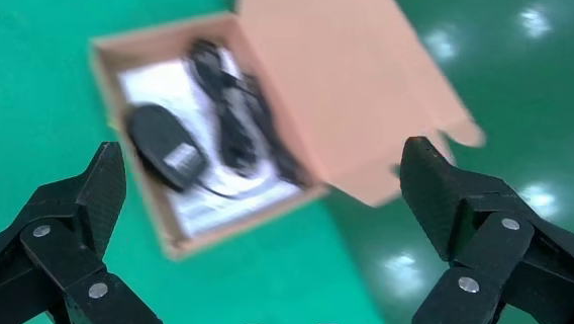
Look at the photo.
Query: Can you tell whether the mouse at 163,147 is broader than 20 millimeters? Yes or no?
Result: yes
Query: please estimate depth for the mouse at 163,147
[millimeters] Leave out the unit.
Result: 471
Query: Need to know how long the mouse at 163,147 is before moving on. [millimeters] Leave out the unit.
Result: 108
